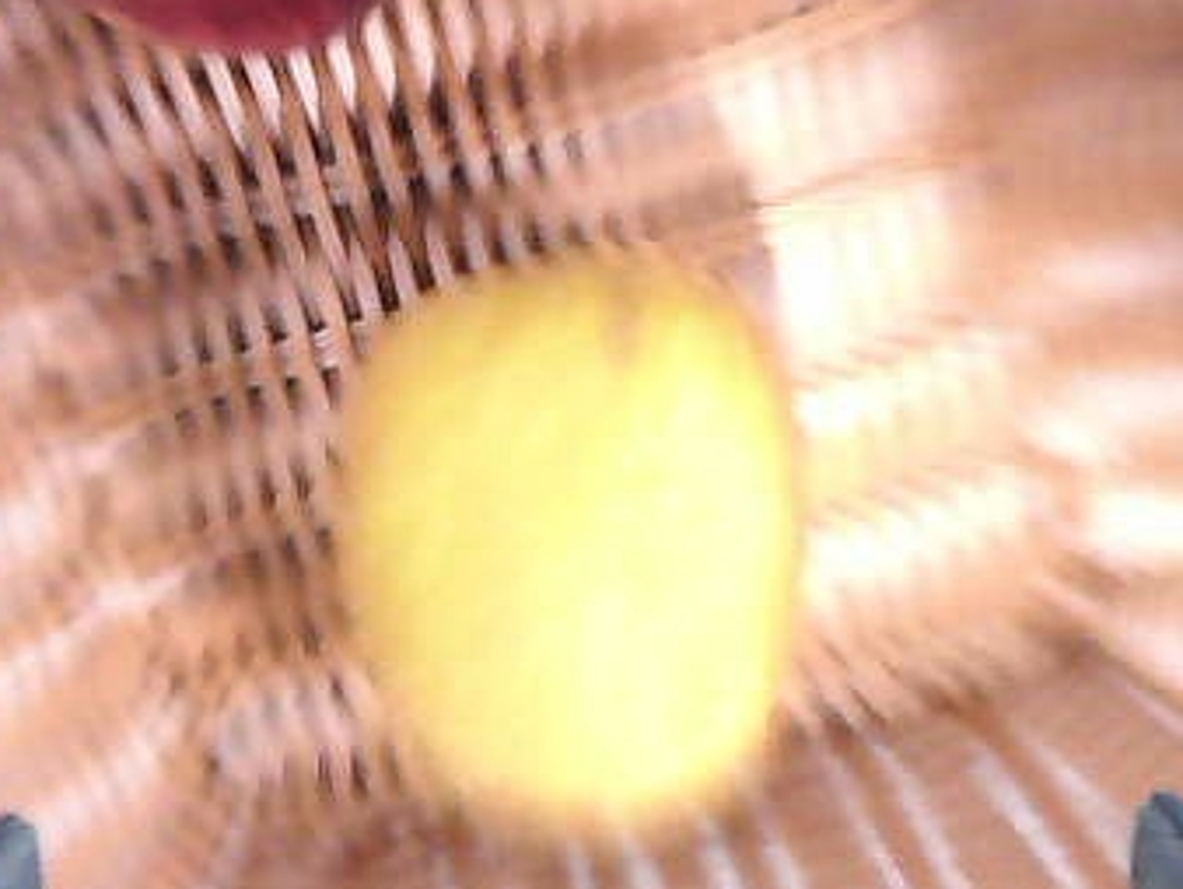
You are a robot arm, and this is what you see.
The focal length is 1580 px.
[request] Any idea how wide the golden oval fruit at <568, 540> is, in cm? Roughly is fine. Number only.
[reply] 6
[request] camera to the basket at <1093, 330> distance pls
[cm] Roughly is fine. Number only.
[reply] 20
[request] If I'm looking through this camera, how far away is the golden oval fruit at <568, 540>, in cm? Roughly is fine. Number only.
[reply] 18
